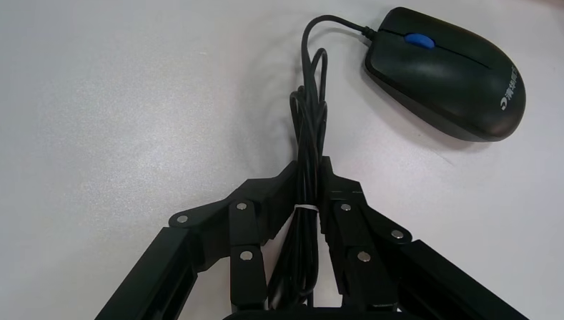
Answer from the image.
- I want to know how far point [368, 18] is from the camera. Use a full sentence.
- The range from the camera to point [368, 18] is 20.7 centimetres.
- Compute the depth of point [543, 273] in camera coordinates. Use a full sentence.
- The z-distance from the camera to point [543, 273] is 19.9 centimetres.
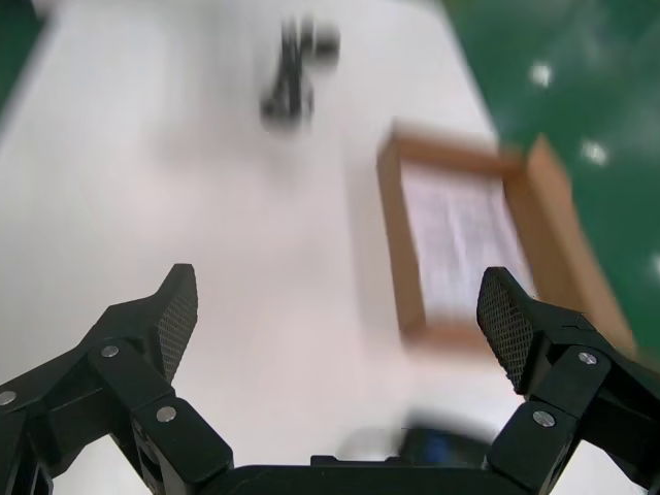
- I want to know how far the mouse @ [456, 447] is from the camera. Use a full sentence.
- The range from the camera to the mouse @ [456, 447] is 37.6 centimetres.
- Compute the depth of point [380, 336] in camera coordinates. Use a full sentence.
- The z-distance from the camera to point [380, 336] is 40.7 centimetres.
